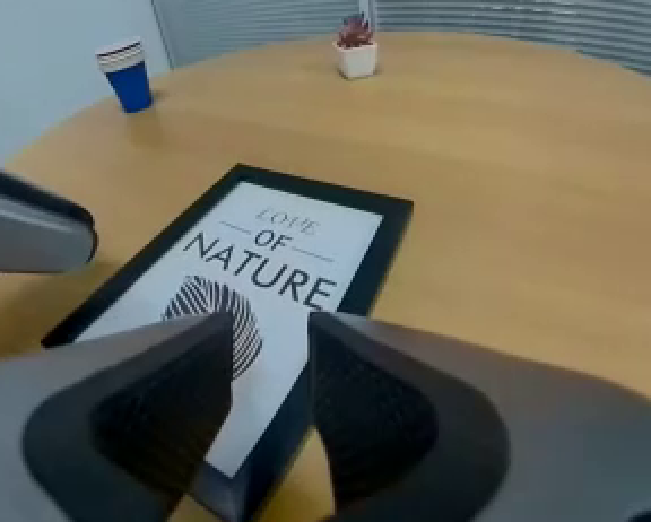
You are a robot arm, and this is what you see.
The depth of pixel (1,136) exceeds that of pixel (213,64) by 46 cm.
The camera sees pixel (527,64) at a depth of 44 cm.
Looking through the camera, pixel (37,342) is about 18 cm away.
